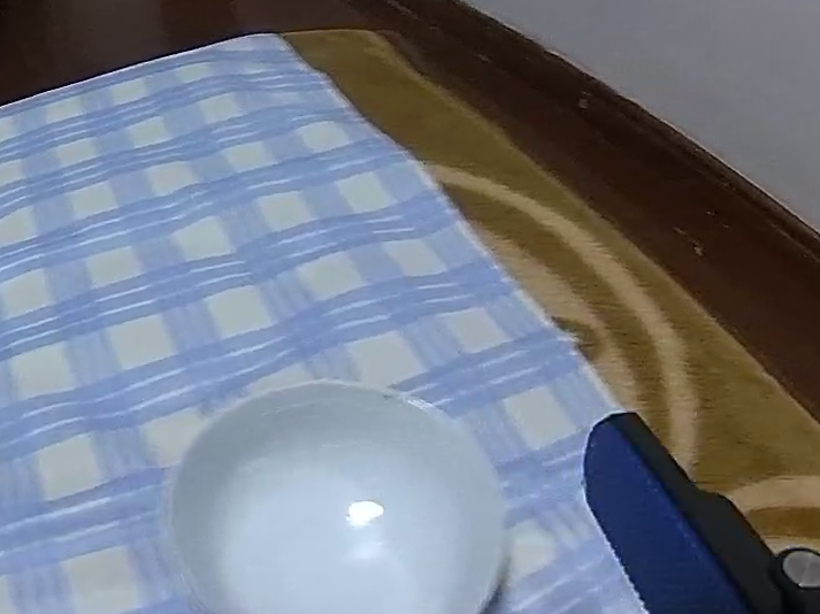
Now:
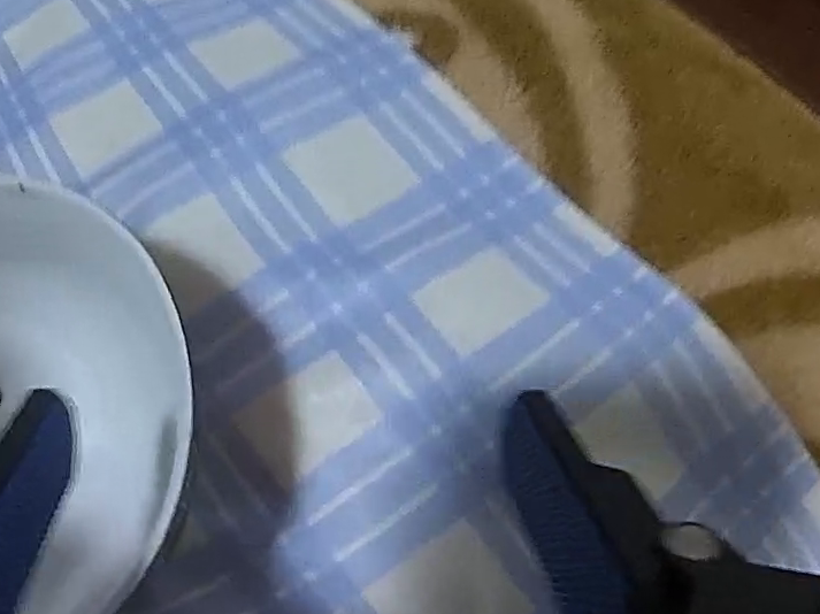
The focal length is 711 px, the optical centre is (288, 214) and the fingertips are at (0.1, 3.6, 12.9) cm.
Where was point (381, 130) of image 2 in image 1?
[557, 395]
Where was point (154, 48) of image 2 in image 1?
[414, 312]
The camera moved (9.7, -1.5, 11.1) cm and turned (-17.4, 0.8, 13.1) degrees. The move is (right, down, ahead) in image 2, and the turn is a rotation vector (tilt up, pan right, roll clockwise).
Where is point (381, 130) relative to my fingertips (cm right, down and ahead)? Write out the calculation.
Match in image 1: (557, 395)
Lens distortion: too large to triangulate
Depth by eye ≈ 20.0 cm
Right of the camera = (x - centre x) * depth / focal length = (381 - 288) * 20.0 / 711 = 2.6 cm
Down from the camera = (y - centre y) * depth / focal length = (130 - 214) * 20.0 / 711 = -2.4 cm
From the fingertips = (right, down, depth) - fingertips = (2.6, -2.4, 20.0) - (0.1, 3.6, 12.9) = (2.5, -6.0, 7.1) cm
Between the fingers? no
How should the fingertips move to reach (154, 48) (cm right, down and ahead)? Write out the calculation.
Match in image 1: (414, 312)
Lens distortion: small
Corrected for the turn = (414, 312) rotated by (17.4, -0.8, -13.1) degrees = (399, 66)
Disparity in x = 399 - 154 = 245 px
Pixels from centre = 399 - 288 = 111 px
Depth = (focal length * move right - pixels from centre * move ahead) / disparity = (711 * 9.7 - 111 * 11.1) / 245 = (6896.7 - 1232.1) / 245 = 5664.6 / 245 = 23.1 cm
Right of the camera ≈ -4.5 cm
Down from the camera ≈ -5.5 cm
From the fingertips = (right, down, depth) - fingertips = (-4.5, -5.5, 23.1) - (0.1, 3.6, 12.9) = (-4.6, -9.1, 10.2) cm
Between the fingers? no
